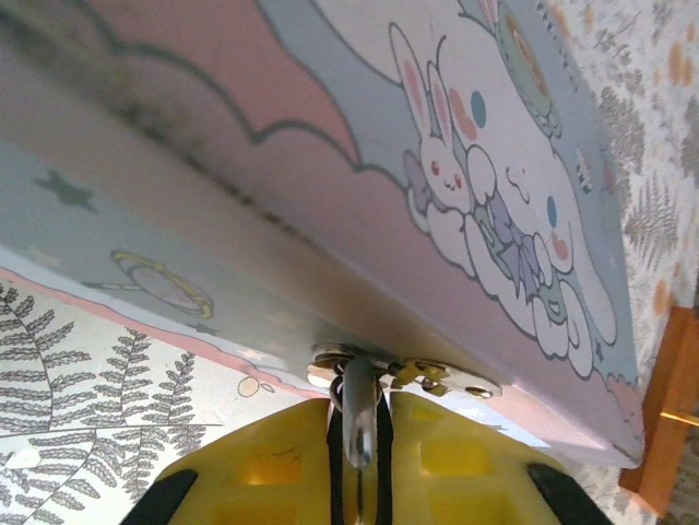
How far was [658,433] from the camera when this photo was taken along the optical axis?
1.432 ft

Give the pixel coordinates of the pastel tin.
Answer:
[328,164]

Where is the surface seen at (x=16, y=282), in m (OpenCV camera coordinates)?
(-0.091, 0.005, 0.114)

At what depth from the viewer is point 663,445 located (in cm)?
45.1

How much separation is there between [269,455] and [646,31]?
0.463 metres

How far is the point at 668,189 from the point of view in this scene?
442mm

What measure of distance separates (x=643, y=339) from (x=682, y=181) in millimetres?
183

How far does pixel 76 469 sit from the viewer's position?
0.418 ft

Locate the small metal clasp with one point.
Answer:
(437, 381)

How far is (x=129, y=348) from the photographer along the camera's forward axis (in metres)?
0.133

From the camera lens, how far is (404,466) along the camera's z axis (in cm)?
6.4

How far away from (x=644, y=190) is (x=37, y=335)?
1.541 feet

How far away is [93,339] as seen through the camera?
12.7 cm

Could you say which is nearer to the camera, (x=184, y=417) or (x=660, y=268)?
(x=184, y=417)

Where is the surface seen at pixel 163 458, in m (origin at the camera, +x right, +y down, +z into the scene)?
(-0.064, 0.066, 0.143)

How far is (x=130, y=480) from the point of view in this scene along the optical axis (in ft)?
0.450

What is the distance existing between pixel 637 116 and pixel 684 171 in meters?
0.154

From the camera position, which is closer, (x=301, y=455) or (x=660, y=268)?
(x=301, y=455)

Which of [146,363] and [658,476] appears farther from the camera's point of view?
[658,476]

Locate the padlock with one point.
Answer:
[357, 438]
